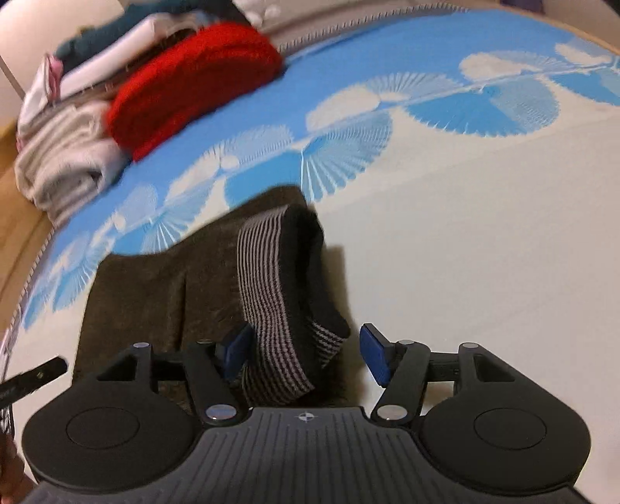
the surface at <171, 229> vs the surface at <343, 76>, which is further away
the surface at <343, 76>
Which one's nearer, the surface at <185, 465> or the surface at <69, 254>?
the surface at <185, 465>
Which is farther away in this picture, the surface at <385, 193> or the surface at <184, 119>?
the surface at <184, 119>
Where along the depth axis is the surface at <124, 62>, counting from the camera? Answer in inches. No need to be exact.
25 in
